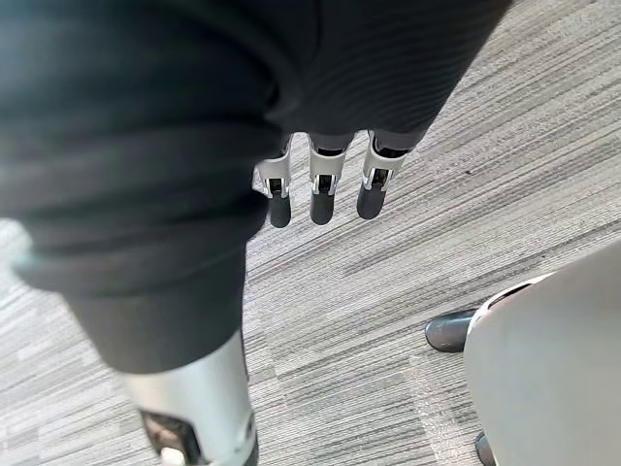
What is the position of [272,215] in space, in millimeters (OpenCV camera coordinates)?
(-20, -19, 180)

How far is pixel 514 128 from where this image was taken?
537 millimetres

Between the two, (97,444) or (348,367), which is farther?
(97,444)

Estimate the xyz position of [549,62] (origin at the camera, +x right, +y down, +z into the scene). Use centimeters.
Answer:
(45.6, -34.2, 53.4)

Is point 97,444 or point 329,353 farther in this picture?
point 97,444

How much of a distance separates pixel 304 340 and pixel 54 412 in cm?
80.1

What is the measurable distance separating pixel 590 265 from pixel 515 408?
0.277ft

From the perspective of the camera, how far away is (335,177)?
166 mm

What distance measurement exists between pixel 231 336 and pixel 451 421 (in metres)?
0.576

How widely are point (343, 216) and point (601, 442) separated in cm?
52.9

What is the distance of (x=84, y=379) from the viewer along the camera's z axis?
80.8 cm

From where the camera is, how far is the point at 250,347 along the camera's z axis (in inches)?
25.64

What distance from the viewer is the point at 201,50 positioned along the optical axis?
43 millimetres

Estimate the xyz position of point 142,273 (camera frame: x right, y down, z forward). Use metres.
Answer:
(-0.028, 0.005, 0.051)

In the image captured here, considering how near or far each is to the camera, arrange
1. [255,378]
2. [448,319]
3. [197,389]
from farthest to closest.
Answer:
1. [255,378]
2. [448,319]
3. [197,389]

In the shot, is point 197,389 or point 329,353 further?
point 329,353

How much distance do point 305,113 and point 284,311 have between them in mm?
589

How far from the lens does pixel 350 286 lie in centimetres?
59.5

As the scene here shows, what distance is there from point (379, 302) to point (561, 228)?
0.324 m

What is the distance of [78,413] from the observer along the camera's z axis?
796mm

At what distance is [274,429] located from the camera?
0.602m

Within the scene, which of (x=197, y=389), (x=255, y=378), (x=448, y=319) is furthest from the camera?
(x=255, y=378)

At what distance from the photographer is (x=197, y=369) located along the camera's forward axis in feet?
0.198
